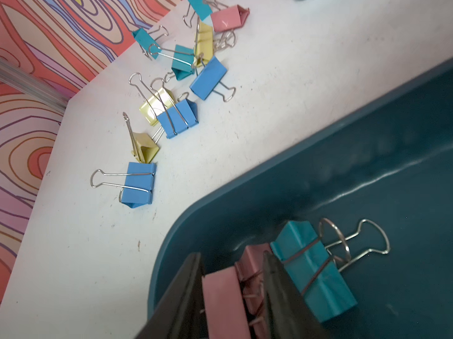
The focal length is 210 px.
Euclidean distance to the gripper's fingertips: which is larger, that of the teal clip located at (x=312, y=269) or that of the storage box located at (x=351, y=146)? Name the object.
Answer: The storage box
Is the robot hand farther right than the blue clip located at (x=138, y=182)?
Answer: Yes
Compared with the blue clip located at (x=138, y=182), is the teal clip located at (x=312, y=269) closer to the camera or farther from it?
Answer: Closer
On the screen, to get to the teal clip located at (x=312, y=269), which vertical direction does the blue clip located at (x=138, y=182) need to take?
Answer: Down
